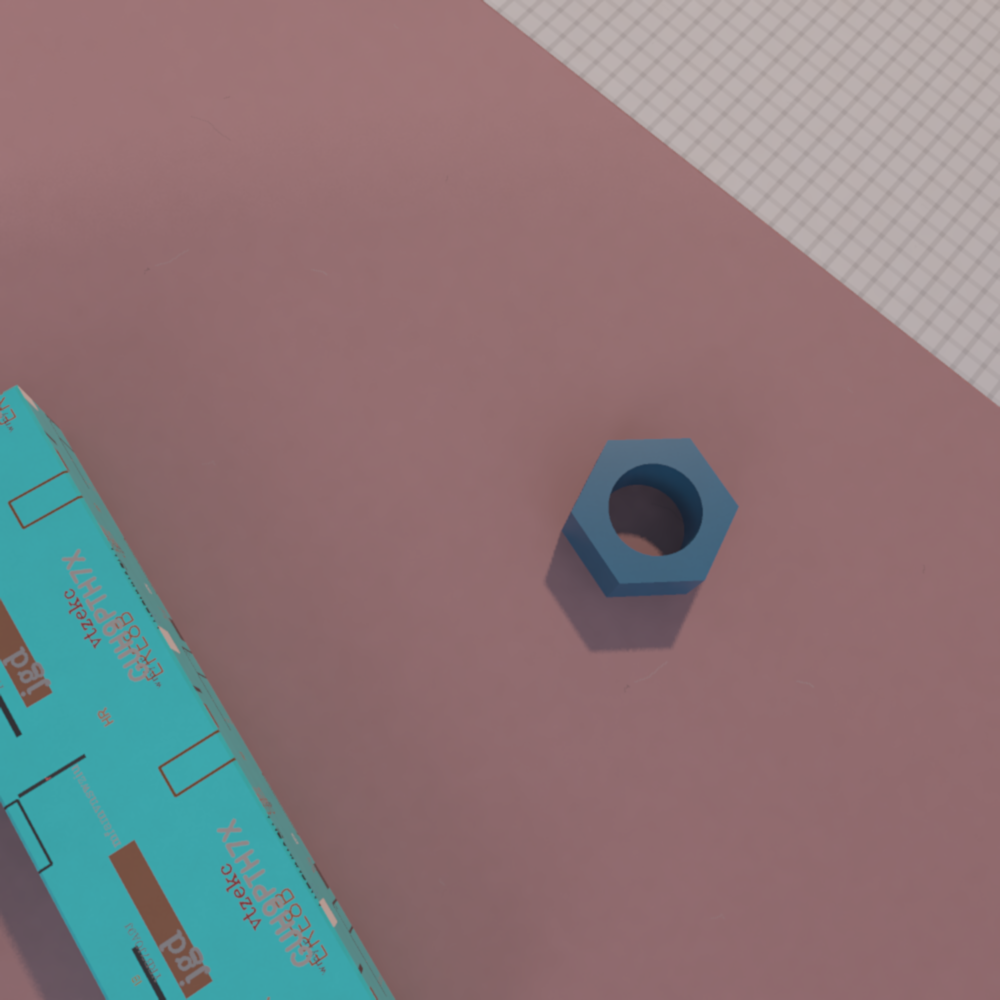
The nut seen at <671, 478> lies at roughly 289 mm from the camera.
From the lens, pixel <528, 849> is about 273 mm away.
Pixel <238, 293> is at a depth of 307 mm.
Pixel <561, 752> appears at a camera distance of 280 mm.
